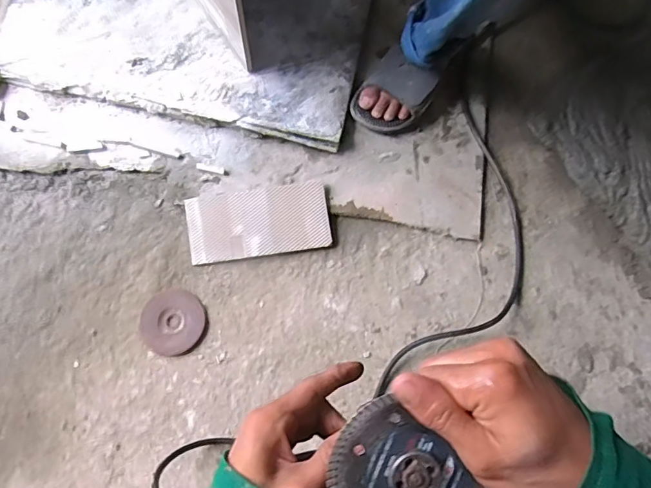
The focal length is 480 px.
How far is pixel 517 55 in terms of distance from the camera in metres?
0.877

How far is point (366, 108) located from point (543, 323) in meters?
0.451

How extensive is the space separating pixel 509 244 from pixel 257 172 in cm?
43.0

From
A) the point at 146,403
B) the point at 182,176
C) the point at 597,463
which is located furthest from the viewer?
the point at 182,176

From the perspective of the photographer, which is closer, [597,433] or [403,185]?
[597,433]

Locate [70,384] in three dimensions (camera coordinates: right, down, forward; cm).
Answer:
(-37.9, 20.8, 71.8)

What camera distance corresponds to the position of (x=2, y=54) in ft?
2.719

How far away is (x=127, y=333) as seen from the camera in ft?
2.412

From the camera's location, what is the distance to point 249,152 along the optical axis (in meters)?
0.803

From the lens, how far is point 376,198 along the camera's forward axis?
0.795 metres

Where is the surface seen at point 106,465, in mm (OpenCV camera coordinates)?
(-312, 315, 688)

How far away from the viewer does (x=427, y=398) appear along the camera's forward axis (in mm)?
262

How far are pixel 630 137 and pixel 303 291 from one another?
23.51 inches

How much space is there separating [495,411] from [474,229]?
56.8 cm

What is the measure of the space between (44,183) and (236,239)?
33.4 centimetres

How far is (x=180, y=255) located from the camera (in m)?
0.769

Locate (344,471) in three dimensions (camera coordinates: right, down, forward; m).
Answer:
(0.011, 0.130, 0.276)

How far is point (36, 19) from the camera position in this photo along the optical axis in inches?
33.37

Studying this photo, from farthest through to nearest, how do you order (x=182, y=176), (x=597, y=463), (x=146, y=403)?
1. (x=182, y=176)
2. (x=146, y=403)
3. (x=597, y=463)

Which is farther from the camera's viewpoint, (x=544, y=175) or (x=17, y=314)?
(x=544, y=175)

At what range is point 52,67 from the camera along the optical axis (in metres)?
0.821

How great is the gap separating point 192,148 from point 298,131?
0.589 feet

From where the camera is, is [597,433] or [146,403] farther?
[146,403]
